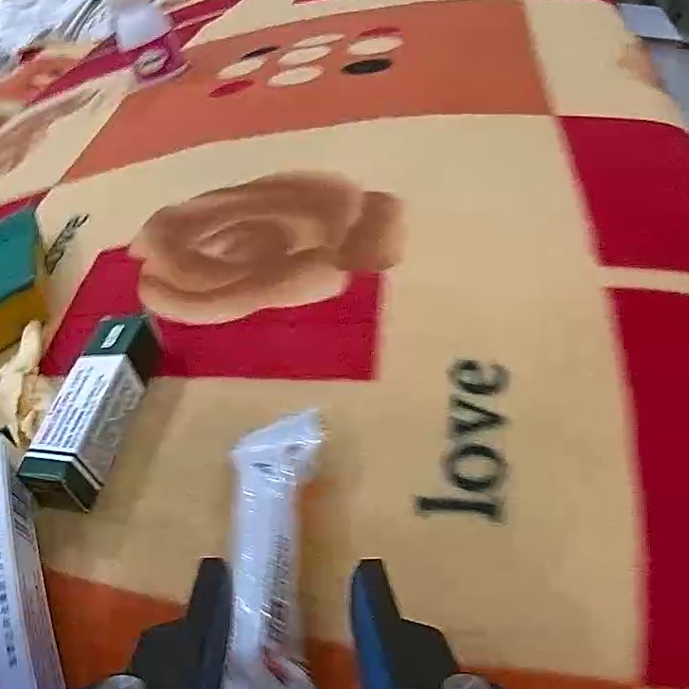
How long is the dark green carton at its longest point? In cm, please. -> 7.8cm
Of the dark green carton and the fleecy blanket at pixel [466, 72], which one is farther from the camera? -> The fleecy blanket
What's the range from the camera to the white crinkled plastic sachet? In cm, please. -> 14.9cm
